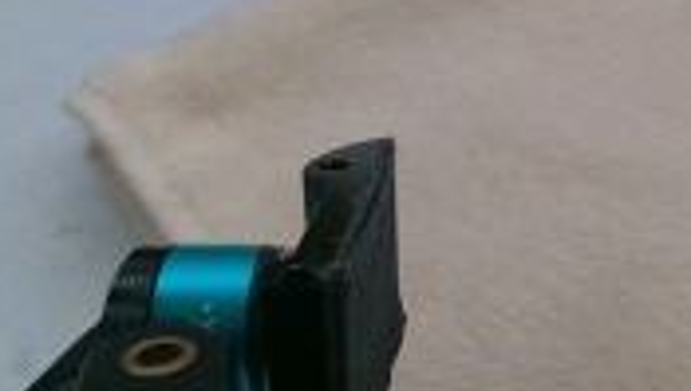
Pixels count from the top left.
point [669, 337] depth:
6 inches
point [357, 211] depth:
3 inches
farther from camera (point [163, 33] vs point [570, 266]):
Point [163, 33]
camera depth of point [436, 187]:
7 inches
camera-to-point [92, 199] distance:
7 inches
